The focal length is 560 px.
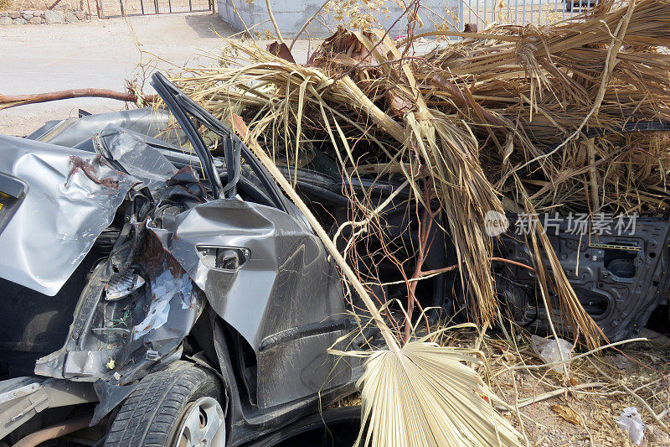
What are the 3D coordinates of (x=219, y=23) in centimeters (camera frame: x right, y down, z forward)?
(-366, -629, 1756)

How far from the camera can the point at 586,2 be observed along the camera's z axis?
3152mm

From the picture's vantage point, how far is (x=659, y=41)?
2.86 metres

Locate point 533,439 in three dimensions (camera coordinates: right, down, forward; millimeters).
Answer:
(989, 1079, 2779)

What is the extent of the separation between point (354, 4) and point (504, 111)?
5.12ft

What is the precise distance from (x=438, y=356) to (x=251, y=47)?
235 cm

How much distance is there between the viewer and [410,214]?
336 cm

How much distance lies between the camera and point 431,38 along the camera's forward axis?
400 centimetres

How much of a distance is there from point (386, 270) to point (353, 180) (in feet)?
2.28

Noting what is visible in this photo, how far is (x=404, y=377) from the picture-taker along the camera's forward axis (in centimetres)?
234

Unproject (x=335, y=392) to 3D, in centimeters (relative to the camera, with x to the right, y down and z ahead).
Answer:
(0, 82, 272)

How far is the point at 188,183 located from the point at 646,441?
8.52ft

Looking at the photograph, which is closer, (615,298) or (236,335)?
(236,335)

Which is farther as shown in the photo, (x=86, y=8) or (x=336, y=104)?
(x=86, y=8)

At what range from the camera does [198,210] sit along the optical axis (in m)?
2.26

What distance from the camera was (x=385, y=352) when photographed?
8.05 ft

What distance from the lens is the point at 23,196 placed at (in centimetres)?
203

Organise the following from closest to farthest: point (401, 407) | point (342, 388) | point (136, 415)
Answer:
point (136, 415)
point (401, 407)
point (342, 388)

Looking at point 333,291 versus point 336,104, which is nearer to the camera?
point 333,291

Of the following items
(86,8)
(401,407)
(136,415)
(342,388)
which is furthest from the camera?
(86,8)

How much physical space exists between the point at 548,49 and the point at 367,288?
5.53ft

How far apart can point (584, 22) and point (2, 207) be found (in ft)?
9.76

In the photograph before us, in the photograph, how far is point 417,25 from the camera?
12.7ft
